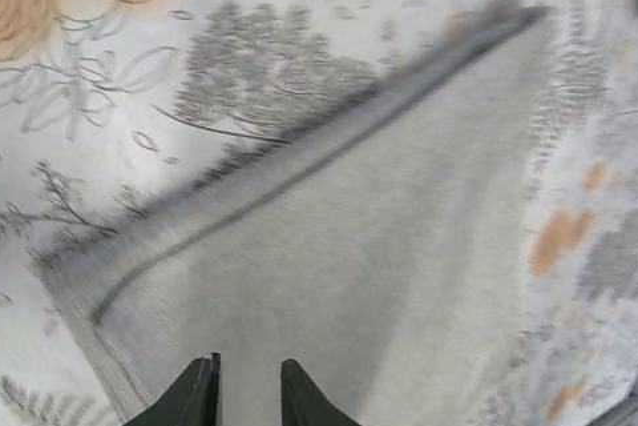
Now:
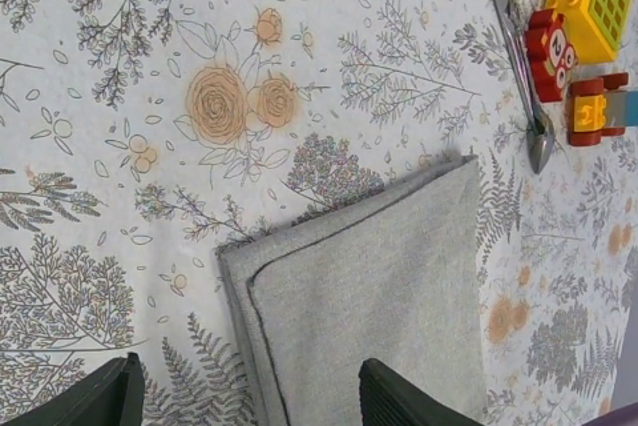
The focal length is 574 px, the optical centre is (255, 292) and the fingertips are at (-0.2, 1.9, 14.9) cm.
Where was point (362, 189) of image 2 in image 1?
[336, 98]
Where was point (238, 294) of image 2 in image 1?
[84, 337]
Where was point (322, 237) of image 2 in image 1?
[247, 205]
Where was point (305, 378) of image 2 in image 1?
[234, 408]
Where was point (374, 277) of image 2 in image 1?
[353, 239]
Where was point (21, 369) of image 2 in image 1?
out of view
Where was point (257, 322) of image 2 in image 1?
[120, 375]
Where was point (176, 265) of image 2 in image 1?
out of view
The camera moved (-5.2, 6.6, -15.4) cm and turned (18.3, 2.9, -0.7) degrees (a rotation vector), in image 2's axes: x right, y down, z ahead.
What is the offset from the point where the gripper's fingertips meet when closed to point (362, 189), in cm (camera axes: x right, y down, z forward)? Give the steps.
In image 1: (336, 98)
Lens distortion: small
With the camera's turn undone = (336, 98) rotated by (-18.3, -2.9, 0.7) degrees = (304, 290)
Disparity in y = 290 − 189 = 101 px
Pixels from centre = 290 − 292 = -2 px
Depth = (focal length × move down − pixels from centre × move ahead) ÷ disparity = (574 × 6.6 − (-2) × (-15.4)) ÷ 101 = (3788.4 − 30.8) ÷ 101 = 3757.6 ÷ 101 = 37.2 cm
Right of the camera = (x − centre x) × depth ÷ focal length = (362 − 255) × 37.2 ÷ 574 = 6.9 cm
Down from the camera = (y − centre y) × depth ÷ focal length = (189 − 292) × 37.2 ÷ 574 = -6.7 cm
From the fingertips = (right, down, depth) − fingertips = (6.9, -6.7, 37.2) − (-0.2, 1.9, 14.9) = (7.1, -8.6, 22.3) cm
Between the fingers? no
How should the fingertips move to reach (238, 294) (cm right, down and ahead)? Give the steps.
In image 1: (84, 337)
Lens distortion: small
With the camera's turn undone = (84, 337) rotated by (-18.3, -2.9, 0.7) degrees = (34, 533)
Disparity in y = 533 − 294 = 239 px
Pixels from centre = 533 − 292 = 241 px
Depth = (focal length × move down − pixels from centre × move ahead) ÷ disparity = (574 × 6.6 − 241 × (-15.4)) ÷ 239 = (3788.4 − (-3711.4)) ÷ 239 = 7499.8 ÷ 239 = 31.4 cm
Right of the camera = (x − centre x) × depth ÷ focal length = (238 − 255) × 31.4 ÷ 574 = -0.9 cm
Down from the camera = (y − centre y) × depth ÷ focal length = (294 − 292) × 31.4 ÷ 574 = 0.1 cm
From the fingertips = (right, down, depth) − fingertips = (-0.9, 0.1, 31.4) − (-0.2, 1.9, 14.9) = (-0.7, -1.8, 16.5) cm
Between the fingers? no
